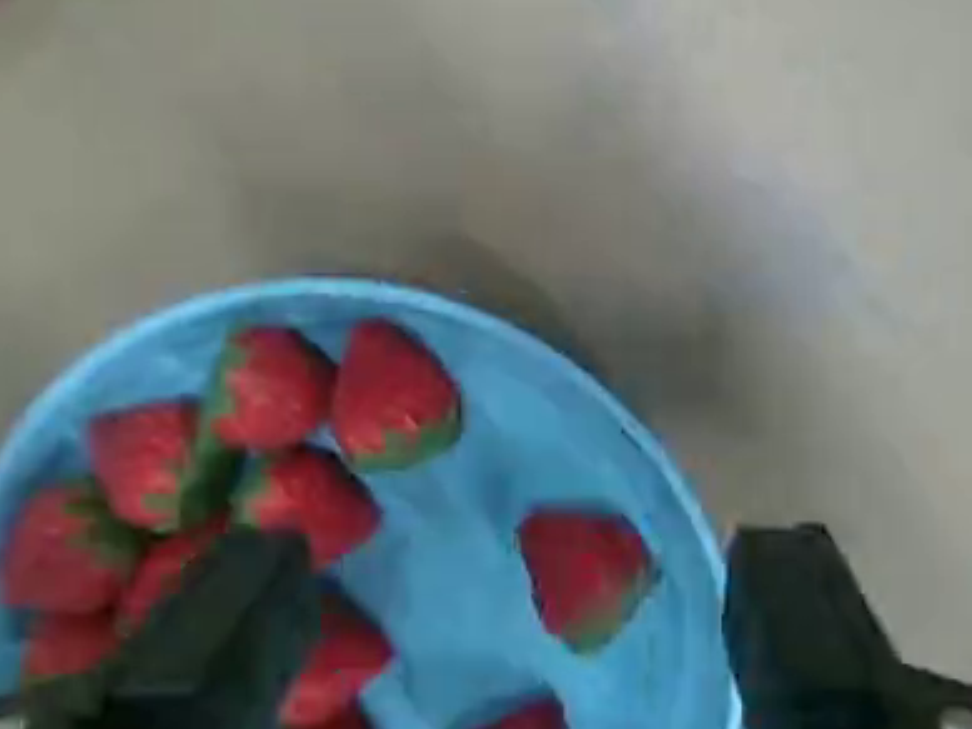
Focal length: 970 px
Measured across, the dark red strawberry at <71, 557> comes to 30 mm.
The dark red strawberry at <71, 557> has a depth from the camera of 234 mm.
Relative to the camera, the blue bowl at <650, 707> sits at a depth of 253 mm.
